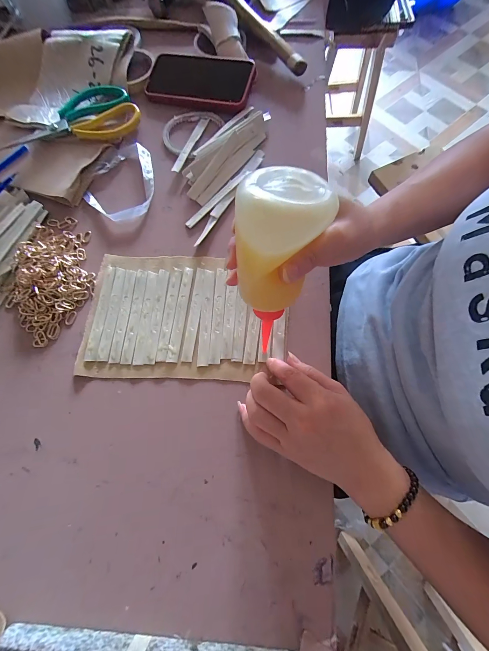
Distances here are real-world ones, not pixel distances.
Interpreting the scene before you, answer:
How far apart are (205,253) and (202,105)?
0.821ft

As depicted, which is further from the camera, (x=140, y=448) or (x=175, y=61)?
(x=175, y=61)

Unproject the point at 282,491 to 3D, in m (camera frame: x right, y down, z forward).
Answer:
(0.037, 0.159, 0.254)

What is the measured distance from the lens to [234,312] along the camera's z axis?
12.20 inches

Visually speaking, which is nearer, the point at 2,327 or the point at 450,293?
the point at 450,293

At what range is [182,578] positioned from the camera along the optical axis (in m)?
0.24

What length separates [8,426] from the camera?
11.16 inches

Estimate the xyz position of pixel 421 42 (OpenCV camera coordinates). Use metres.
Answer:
(0.914, -1.467, 1.371)

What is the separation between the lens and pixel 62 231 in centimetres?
35.1

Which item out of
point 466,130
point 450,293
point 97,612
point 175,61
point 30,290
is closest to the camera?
point 450,293

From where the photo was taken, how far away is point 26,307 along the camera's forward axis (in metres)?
0.31

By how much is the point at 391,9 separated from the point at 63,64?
3.021 ft

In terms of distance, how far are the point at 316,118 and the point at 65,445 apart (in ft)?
1.75

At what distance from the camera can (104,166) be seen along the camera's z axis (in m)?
0.38

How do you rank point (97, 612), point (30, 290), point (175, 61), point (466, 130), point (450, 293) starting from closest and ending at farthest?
point (450, 293) → point (97, 612) → point (30, 290) → point (175, 61) → point (466, 130)

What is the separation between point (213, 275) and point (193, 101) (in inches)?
11.37

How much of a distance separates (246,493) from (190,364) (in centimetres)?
14.0

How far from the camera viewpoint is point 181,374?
0.957ft

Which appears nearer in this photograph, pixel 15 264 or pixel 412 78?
pixel 15 264

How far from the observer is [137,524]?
251mm

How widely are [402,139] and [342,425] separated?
1515 mm

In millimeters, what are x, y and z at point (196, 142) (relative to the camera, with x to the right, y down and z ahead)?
(-70, -266, 385)

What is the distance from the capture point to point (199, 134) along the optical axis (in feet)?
1.28
